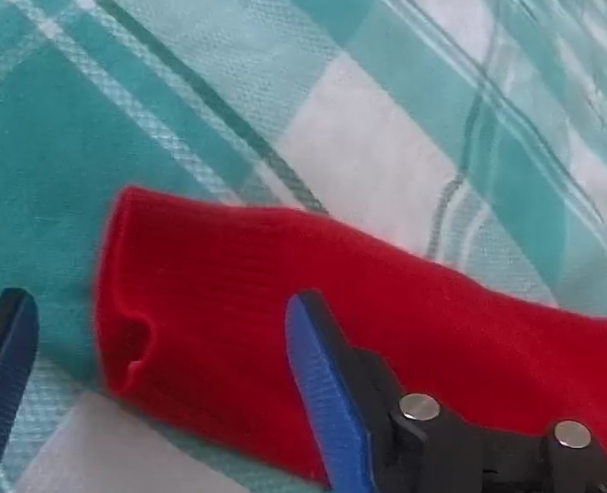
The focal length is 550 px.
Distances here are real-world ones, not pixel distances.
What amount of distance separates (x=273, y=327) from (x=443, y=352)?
7.6 cm

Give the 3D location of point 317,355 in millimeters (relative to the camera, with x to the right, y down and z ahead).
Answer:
(3, 21, 103)

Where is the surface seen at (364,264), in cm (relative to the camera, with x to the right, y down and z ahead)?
(2.1, 0.6, 18.4)

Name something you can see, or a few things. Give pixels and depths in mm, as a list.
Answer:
- small red knit sweater (416,334): 191 mm

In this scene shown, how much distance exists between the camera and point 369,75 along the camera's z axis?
0.234 m

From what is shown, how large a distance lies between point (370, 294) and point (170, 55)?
103mm

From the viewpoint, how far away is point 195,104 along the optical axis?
0.167 metres

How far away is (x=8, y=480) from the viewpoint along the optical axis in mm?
102

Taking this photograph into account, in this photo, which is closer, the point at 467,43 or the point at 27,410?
the point at 27,410

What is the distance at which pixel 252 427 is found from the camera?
0.479 ft

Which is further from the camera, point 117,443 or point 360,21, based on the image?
point 360,21

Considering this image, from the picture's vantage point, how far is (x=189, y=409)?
13.6 cm

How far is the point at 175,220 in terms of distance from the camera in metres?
0.146

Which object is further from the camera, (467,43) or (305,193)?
(467,43)

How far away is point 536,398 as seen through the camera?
23.8cm

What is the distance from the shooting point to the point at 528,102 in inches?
13.05

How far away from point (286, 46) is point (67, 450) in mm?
164

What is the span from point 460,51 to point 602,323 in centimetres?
18.2
